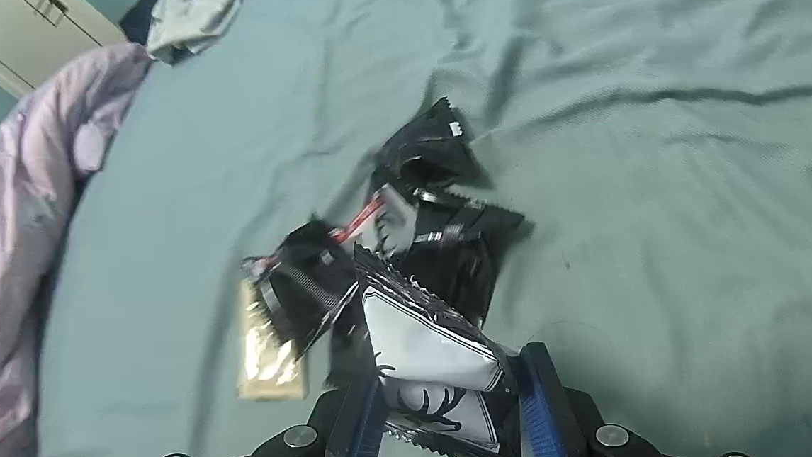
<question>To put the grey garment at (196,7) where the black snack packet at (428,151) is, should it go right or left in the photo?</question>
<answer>right</answer>
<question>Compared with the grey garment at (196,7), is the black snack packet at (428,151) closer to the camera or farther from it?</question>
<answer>closer</answer>
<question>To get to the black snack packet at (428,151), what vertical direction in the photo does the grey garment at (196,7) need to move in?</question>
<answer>down</answer>
